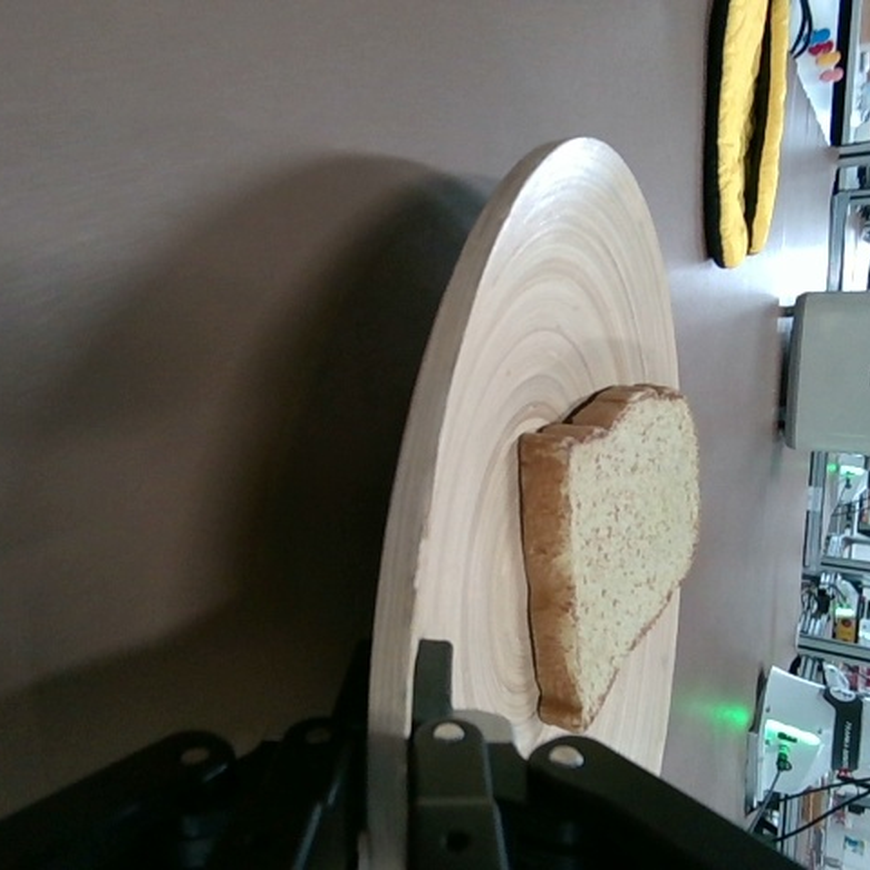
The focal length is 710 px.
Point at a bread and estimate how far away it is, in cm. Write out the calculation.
Position in the image: (609, 490)
Edge pixels: (605, 390), (616, 676)
Span in the image = sqrt((616 - 605)^2 + (676 - 390)^2) = 286 px
Real span: about 10.9 cm
Distance = focal length * real span / span in the image = 710 * 10.9 / 286 = 27.1 cm
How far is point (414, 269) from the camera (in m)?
0.23
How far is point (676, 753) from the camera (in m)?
0.64
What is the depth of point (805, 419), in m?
1.09
